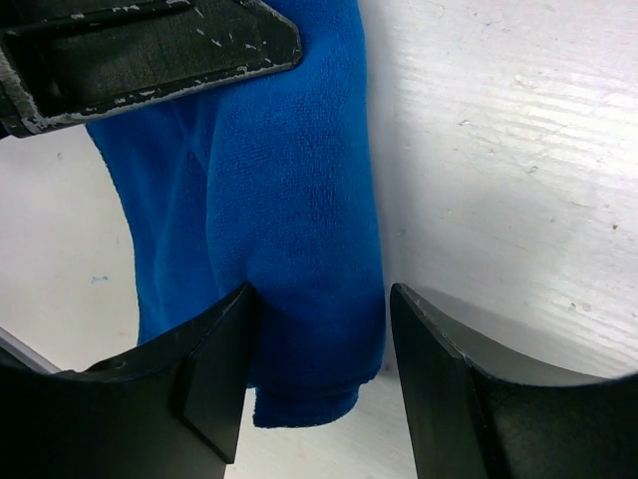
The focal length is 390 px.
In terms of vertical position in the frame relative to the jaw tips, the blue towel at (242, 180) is further up.
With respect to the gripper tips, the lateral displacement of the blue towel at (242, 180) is 2.7 centimeters to the left.
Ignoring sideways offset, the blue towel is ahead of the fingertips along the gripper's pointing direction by 1.8 centimeters.
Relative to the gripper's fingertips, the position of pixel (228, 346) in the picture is lower.
